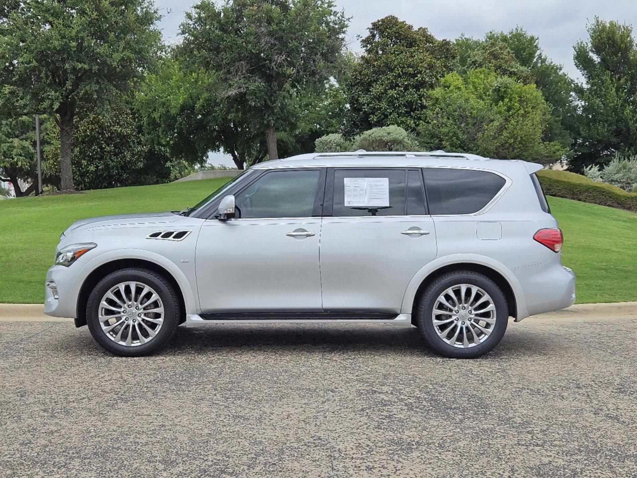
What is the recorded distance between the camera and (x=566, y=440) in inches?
174

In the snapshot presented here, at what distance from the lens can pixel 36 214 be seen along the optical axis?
77.8ft

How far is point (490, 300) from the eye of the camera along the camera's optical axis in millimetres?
6586

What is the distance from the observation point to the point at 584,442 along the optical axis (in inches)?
173

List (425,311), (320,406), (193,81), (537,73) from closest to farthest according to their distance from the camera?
(320,406) → (425,311) → (193,81) → (537,73)

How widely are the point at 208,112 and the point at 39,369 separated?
159 feet

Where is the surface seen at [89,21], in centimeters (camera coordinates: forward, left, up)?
(3244, 1049, 995)

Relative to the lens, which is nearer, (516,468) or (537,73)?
(516,468)

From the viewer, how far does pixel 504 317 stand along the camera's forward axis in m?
6.60

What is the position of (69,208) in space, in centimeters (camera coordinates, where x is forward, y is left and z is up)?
(2586, 908, 113)

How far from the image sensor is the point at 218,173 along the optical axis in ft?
176

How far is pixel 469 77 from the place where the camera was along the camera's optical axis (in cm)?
4459

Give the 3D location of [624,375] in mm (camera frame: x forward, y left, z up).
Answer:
(6121, -2645, -1176)

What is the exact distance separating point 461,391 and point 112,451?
2.71 metres

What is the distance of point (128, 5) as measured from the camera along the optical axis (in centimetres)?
3453

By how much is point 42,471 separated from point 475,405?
296cm

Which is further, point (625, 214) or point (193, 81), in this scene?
point (193, 81)

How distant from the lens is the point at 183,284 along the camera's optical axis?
6586mm

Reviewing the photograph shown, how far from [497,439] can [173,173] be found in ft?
204

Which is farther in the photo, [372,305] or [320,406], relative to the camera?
[372,305]

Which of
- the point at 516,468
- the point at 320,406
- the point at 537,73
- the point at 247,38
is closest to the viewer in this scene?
the point at 516,468

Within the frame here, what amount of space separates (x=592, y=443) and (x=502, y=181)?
10.2ft

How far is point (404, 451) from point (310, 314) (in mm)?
2582
